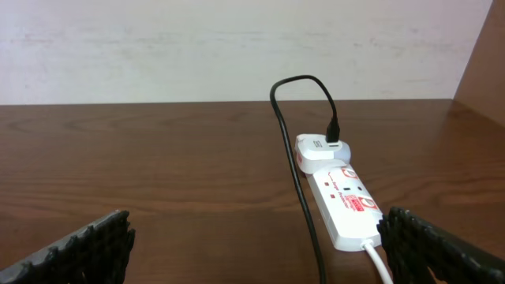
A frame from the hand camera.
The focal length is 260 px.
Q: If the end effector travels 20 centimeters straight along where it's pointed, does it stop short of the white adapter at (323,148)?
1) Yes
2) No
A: 1) Yes
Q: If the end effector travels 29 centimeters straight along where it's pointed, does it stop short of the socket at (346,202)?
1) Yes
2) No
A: 2) No
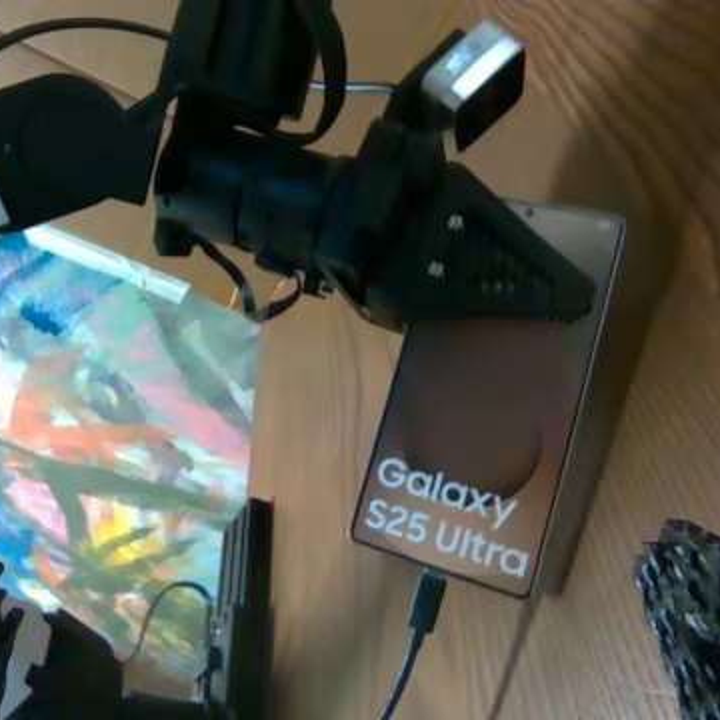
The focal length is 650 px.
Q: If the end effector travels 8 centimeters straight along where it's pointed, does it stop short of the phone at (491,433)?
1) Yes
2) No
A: 1) Yes
